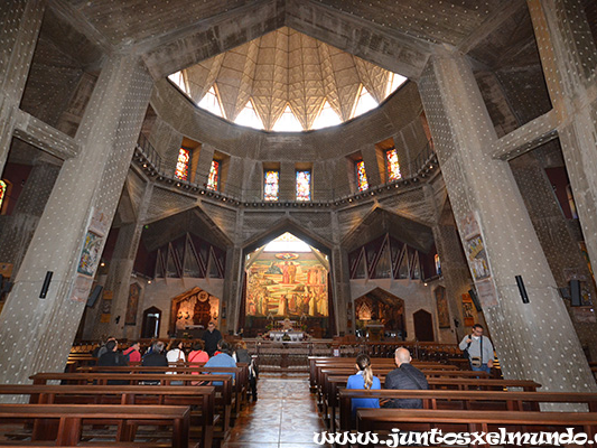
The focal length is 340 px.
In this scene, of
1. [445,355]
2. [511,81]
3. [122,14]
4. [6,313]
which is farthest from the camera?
[445,355]

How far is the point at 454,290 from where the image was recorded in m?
14.3

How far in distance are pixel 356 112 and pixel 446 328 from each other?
12356mm

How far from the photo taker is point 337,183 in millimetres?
20138

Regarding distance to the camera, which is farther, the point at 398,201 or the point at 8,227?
the point at 398,201

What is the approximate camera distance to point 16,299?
210 inches

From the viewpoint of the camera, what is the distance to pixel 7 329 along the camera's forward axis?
5.07 metres

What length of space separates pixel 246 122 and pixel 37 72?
1274 cm

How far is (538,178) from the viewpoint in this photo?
9.96m

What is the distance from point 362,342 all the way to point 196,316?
11036 millimetres

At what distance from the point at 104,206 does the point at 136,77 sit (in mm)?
3201

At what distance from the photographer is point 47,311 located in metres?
5.34

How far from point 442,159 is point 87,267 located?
7.54 m

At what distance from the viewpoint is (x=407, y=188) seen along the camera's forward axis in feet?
54.6

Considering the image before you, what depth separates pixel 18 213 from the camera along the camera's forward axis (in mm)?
9873

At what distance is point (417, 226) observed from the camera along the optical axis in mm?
18006

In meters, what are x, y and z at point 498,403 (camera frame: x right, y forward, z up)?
(2.30, 4.04, -2.07)

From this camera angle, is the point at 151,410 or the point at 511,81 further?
the point at 511,81

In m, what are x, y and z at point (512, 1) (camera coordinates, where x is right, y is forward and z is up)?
(4.09, 6.74, 4.26)

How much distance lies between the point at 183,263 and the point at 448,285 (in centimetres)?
1405

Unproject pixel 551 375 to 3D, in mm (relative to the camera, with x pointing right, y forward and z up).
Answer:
(3723, 5200, -2236)

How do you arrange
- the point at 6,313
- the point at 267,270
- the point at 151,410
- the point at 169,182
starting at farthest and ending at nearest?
1. the point at 267,270
2. the point at 169,182
3. the point at 6,313
4. the point at 151,410

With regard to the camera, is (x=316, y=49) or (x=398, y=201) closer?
(x=398, y=201)
